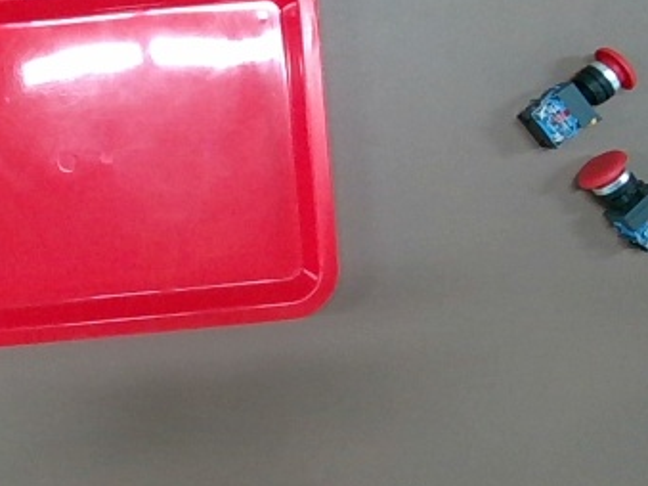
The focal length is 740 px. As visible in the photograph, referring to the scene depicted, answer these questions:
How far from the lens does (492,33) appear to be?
1.908 feet

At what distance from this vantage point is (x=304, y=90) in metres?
0.543

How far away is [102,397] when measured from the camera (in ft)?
1.873

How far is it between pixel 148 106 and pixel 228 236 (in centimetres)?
11.6

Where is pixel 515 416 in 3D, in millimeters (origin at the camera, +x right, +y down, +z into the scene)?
(151, 139, 624)

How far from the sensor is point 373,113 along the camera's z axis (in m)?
0.576

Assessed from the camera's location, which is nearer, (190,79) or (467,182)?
(190,79)

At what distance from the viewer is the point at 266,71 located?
55.7cm

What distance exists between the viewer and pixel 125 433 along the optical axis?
0.578 metres

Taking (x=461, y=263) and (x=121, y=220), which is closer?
(x=121, y=220)

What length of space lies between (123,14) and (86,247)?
0.179m

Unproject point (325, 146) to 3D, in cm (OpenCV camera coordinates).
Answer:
(0.0, -7.0, 54.4)

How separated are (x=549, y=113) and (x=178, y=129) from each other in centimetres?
27.4

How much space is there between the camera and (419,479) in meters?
0.619

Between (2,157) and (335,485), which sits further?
(335,485)

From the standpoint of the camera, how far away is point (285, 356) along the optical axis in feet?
1.933

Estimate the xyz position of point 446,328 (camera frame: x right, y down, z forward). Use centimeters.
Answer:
(9.4, 6.7, 60.6)

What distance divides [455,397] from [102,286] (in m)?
0.294

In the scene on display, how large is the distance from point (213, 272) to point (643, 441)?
376 millimetres

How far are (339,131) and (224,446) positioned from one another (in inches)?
10.44

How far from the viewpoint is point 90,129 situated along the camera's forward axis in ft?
1.779
